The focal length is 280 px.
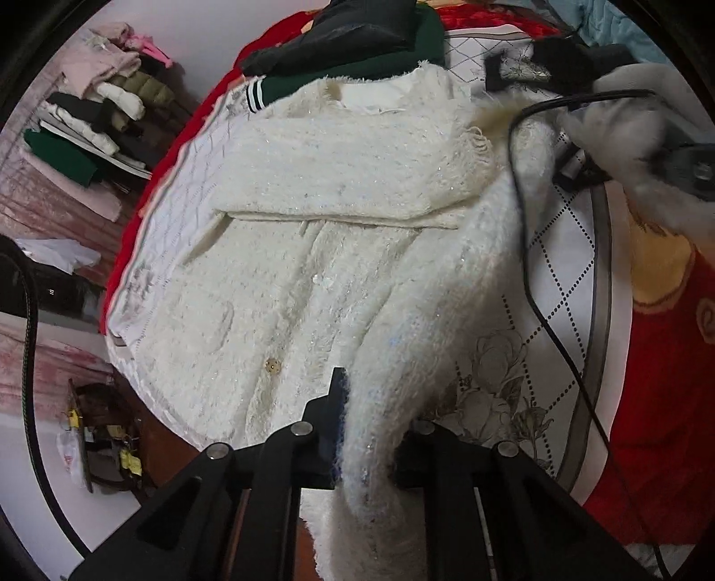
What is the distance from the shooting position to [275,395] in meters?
0.268

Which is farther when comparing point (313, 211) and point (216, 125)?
point (216, 125)

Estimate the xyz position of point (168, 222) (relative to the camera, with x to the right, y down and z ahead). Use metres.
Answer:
(-0.457, -0.186, 0.520)

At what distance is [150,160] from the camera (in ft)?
3.627

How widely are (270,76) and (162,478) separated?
73.56 inches

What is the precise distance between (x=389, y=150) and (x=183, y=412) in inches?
17.34

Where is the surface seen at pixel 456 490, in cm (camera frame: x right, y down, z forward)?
(2.4, 4.7, 5.2)

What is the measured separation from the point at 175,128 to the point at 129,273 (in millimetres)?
1834

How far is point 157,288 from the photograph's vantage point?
445 millimetres

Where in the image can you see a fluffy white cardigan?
(312,250)

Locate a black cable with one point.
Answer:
[547, 327]

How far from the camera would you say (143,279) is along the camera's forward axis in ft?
1.597

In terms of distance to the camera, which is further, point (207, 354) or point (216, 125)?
point (216, 125)

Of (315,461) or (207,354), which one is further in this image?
(207,354)

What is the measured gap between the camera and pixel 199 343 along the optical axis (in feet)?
1.109

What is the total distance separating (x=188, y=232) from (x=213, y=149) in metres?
0.271

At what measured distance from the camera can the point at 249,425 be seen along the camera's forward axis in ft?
0.877

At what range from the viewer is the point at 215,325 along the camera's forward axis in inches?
13.07

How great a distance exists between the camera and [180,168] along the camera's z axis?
0.572 m
